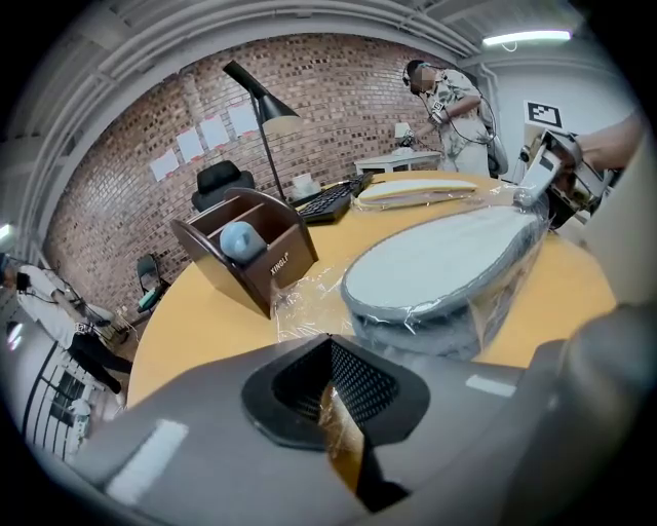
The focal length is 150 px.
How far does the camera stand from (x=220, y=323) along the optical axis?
0.518 feet

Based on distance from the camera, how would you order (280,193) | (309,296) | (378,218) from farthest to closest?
1. (280,193)
2. (378,218)
3. (309,296)

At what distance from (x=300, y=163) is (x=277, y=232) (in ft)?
5.089

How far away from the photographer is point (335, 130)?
1335 mm

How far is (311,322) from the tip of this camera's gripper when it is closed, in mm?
27

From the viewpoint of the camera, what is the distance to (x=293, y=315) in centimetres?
13.5

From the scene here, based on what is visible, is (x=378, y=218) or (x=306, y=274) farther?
(x=378, y=218)

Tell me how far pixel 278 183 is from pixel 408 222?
0.419 meters

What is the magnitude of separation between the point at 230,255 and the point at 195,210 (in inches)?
69.65

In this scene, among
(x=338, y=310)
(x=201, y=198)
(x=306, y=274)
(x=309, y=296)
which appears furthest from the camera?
(x=201, y=198)

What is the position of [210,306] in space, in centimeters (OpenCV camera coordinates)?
(-16.8, 6.6, 18.9)

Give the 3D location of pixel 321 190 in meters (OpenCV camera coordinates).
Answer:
(-0.019, -0.266, 0.555)

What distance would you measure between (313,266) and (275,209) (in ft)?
0.285

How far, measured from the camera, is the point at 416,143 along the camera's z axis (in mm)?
1645

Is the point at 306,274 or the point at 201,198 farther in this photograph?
the point at 201,198

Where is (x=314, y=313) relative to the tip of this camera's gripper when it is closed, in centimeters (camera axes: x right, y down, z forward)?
(-1.9, -0.6, 2.3)

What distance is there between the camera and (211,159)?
1.096 meters

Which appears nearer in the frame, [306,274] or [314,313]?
[314,313]

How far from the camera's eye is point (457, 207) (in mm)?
224

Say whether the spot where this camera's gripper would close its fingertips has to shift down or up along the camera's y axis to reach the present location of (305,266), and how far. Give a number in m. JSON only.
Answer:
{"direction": "up", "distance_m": 0.046}

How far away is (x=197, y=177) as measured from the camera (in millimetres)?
878

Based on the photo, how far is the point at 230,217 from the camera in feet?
0.606

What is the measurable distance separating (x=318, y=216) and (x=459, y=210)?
0.261 meters

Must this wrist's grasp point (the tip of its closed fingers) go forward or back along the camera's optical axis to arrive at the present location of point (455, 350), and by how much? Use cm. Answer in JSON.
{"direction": "back", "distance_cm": 2.8}

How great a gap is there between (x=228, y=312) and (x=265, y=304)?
0.242 ft

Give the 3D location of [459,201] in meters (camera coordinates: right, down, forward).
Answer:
(0.260, -0.116, 0.238)

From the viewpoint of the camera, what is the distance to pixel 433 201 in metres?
0.255
